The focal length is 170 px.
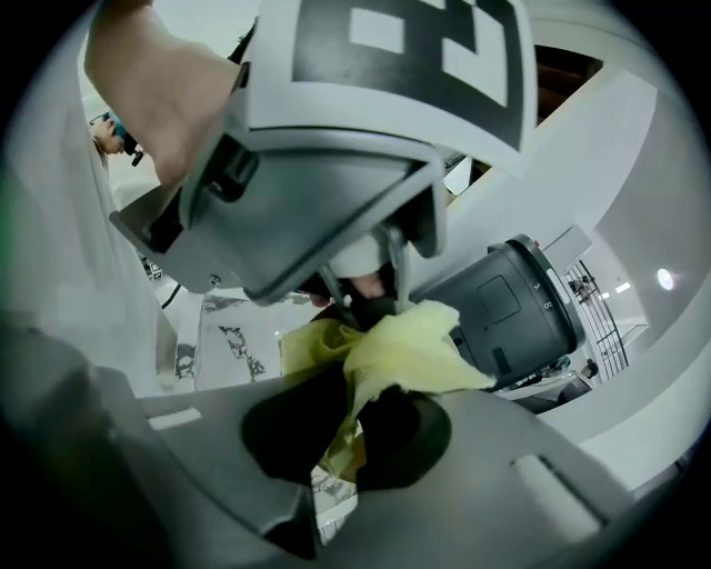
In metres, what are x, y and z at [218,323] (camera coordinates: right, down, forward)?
(-0.293, 0.094, 0.297)

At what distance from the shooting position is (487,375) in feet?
1.681

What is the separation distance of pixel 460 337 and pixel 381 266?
0.728 m

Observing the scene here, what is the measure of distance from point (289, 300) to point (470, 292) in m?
0.682

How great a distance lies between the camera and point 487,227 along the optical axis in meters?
0.679

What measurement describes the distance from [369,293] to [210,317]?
348 mm

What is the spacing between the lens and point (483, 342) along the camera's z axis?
54.2 centimetres

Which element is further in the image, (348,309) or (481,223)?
(481,223)

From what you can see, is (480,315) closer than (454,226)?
Yes

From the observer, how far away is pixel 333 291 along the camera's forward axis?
0.089 meters

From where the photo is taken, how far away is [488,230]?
0.700 metres

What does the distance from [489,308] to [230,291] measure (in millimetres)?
814

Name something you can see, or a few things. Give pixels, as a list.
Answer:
- cloth [406, 346]

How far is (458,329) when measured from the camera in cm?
62.7

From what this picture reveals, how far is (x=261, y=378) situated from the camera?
352mm

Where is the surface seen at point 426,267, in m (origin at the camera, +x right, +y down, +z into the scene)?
(0.396, -0.074, 0.877)

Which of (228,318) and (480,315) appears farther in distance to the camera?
(480,315)

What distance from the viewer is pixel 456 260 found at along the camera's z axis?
86.6cm
